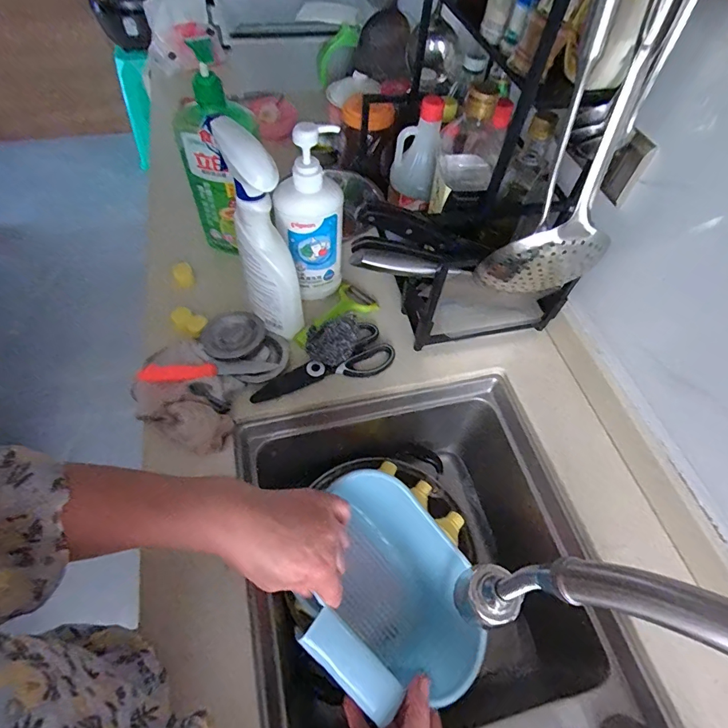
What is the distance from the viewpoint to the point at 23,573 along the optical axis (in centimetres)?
30.1

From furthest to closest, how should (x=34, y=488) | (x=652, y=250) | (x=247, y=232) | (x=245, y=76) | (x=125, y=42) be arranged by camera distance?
1. (x=125, y=42)
2. (x=245, y=76)
3. (x=652, y=250)
4. (x=247, y=232)
5. (x=34, y=488)

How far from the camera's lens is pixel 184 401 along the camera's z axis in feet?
1.70

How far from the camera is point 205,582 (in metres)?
0.44

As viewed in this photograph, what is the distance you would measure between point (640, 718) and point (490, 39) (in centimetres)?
71.7

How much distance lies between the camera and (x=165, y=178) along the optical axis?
3.961 ft

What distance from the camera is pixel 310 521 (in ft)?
1.14

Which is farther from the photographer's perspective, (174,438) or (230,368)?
(230,368)

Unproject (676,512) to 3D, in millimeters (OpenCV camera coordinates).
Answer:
(361, 172, 500)

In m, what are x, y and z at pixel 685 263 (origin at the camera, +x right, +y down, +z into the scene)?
(0.388, -0.121, 0.522)

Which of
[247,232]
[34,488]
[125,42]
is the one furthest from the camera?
[125,42]

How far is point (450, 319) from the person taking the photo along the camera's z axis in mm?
661

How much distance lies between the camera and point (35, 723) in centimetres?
21.5

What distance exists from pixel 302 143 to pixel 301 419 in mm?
336

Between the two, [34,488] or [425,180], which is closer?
[34,488]

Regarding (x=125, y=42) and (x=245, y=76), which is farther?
(x=125, y=42)

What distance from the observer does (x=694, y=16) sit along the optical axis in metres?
0.41

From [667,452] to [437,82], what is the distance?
0.66 meters

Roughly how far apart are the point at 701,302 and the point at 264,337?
545 mm

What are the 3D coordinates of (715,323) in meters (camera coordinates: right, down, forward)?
(0.412, -0.047, 0.508)

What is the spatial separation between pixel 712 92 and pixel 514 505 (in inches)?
22.80

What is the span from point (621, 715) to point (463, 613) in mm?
179

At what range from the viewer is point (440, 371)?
0.62 meters
